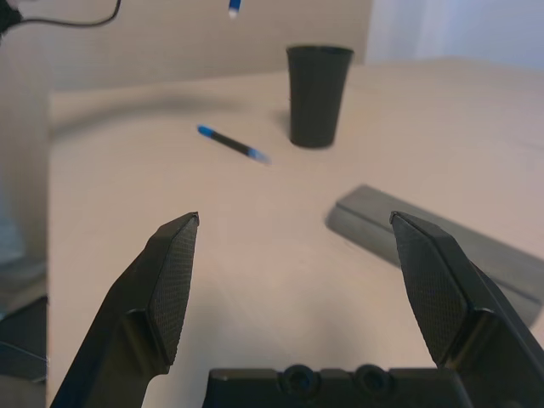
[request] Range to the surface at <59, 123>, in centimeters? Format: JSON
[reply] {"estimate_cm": 49.5}
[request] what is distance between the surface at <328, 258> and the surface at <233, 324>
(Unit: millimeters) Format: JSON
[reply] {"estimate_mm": 99}
